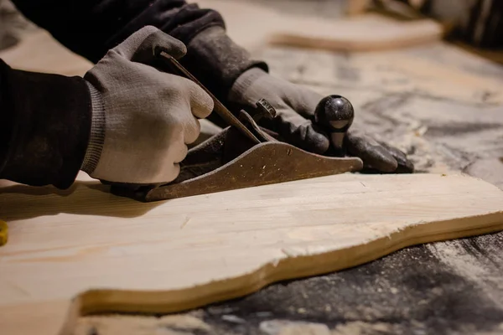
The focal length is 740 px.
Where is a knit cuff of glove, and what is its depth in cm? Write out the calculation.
Pixel: (95, 131)
Edges: (90, 173), (98, 91)
Size in pixels = √((98 − 90)² + (173 − 91)²) = 82 px
Actual size ≈ 6.6 cm
Distance = focal length × actual size ÷ size in pixels = 740 × 6.6 ÷ 82 = 59.6 cm
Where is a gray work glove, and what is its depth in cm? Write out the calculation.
Pixel: (303, 118)
Edges: (235, 81), (410, 172)
Size in pixels = √((410 − 235)² + (172 − 81)²) = 197 px
Actual size ≈ 18.9 cm
Distance = focal length × actual size ÷ size in pixels = 740 × 18.9 ÷ 197 = 71.0 cm
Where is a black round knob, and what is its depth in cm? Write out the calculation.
Pixel: (334, 114)
Edges: (314, 110), (354, 116)
Size in pixels = √((354 − 314)² + (116 − 110)²) = 40 px
Actual size ≈ 3.7 cm
Distance = focal length × actual size ÷ size in pixels = 740 × 3.7 ÷ 40 = 68.5 cm
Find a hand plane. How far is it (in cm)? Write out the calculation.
Pixel: (249, 151)
Edges: (113, 183), (344, 133)
Size in pixels = √((344 − 113)² + (183 − 133)²) = 236 px
Actual size ≈ 21.0 cm
Distance = focal length × actual size ÷ size in pixels = 740 × 21.0 ÷ 236 = 65.8 cm
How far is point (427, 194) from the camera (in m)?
0.649
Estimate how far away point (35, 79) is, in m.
0.574
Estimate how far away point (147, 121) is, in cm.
58.4
